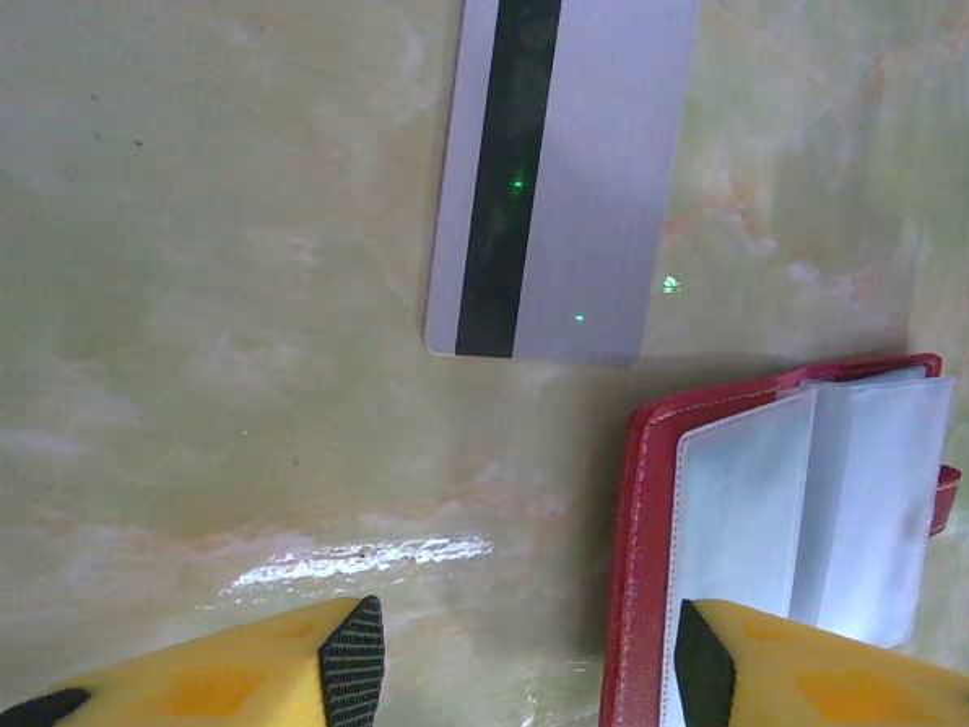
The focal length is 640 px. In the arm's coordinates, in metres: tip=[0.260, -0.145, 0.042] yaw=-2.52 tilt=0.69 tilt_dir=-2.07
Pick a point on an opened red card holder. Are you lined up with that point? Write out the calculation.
Opened red card holder: at (764, 521)
Spot straight below the gripper: (426, 515)
Gap right in the picture ~ 0.089 m
Gap up in the picture ~ -0.020 m
Picture right, in the arm's axes = (cos(yaw), sin(yaw)) = (cos(-2.52), sin(-2.52)) = (-0.813, -0.582)
Picture up, in the arm's axes = (-sin(yaw), cos(yaw)) = (0.582, -0.813)
Move = gap right * picture right + gap up * picture up = 0.089 * (-0.813, -0.582) + (-0.020) * (0.582, -0.813) = (-0.084, -0.036) m
Target = tip + move = (0.260, -0.145) + (-0.084, -0.036) = (0.176, -0.181) m
Distance to move = sqrt((-0.084)**2 + (-0.036)**2) = 0.091 m
Lined up (within 0.02 m)? 0.091 >= 0.02, so no
